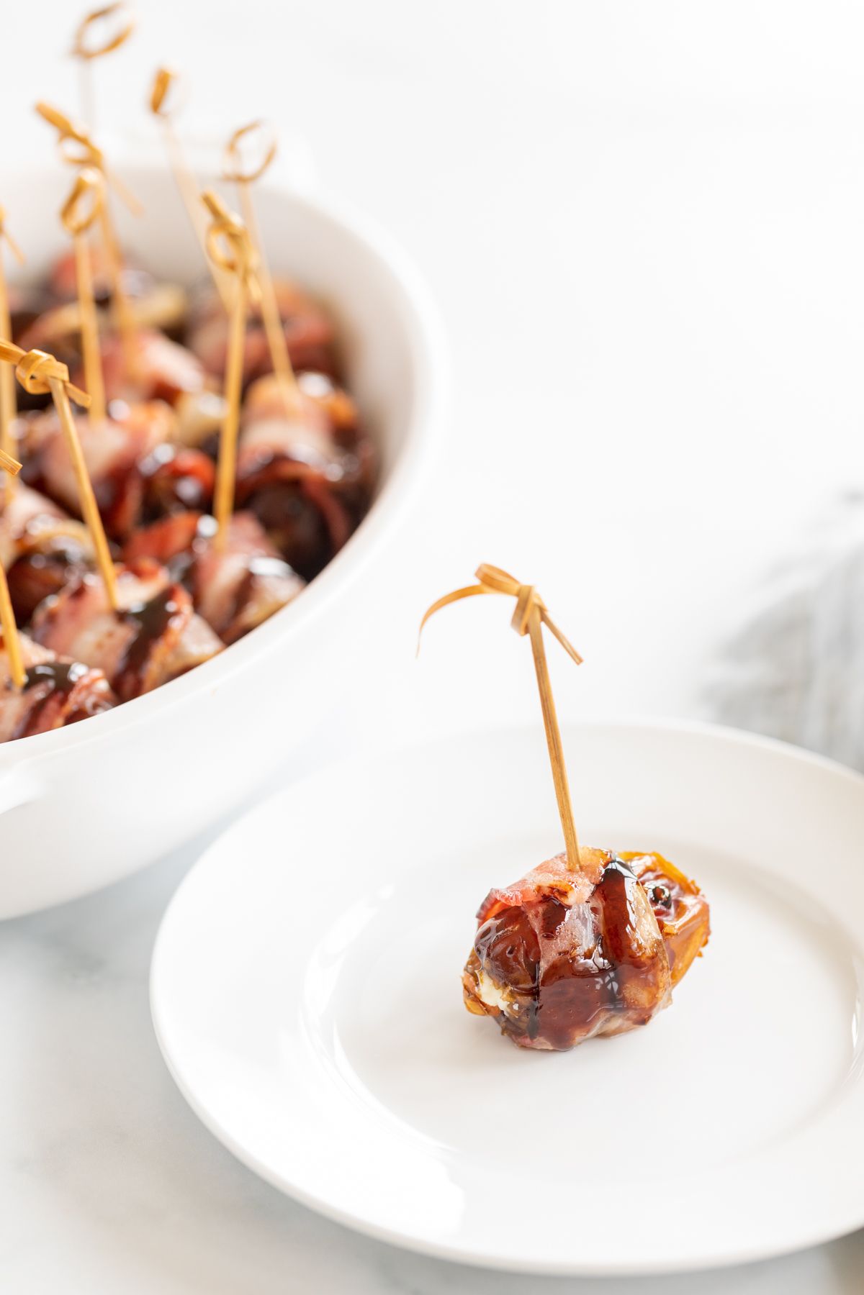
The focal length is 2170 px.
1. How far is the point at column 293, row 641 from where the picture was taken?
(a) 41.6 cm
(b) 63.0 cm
(a) 41.6 cm
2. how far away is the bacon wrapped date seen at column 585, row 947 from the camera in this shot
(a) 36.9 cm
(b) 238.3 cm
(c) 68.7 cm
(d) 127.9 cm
(a) 36.9 cm
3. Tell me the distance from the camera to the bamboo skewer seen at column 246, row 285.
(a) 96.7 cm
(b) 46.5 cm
(b) 46.5 cm
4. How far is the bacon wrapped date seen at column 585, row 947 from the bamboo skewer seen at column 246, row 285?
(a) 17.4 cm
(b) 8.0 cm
(a) 17.4 cm
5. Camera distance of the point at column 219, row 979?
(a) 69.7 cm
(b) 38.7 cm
(b) 38.7 cm
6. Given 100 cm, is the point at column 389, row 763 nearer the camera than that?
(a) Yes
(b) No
(a) Yes
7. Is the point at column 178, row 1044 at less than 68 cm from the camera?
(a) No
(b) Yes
(b) Yes
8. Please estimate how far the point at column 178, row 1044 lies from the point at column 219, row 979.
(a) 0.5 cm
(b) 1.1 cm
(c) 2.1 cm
(c) 2.1 cm
